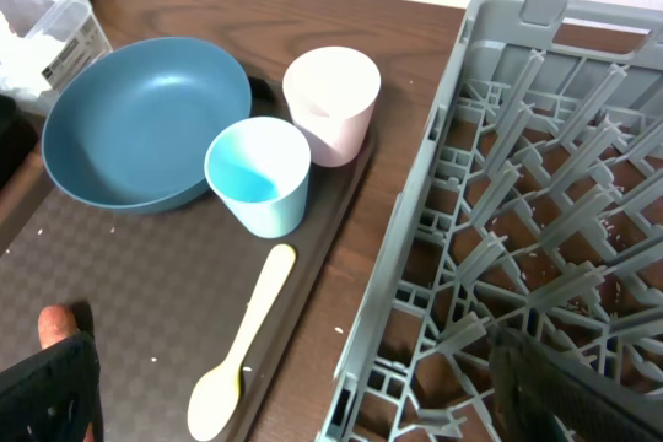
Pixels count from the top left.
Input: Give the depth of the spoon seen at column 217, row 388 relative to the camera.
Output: Approx. 29.4 cm.
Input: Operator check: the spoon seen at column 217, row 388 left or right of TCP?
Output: Left.
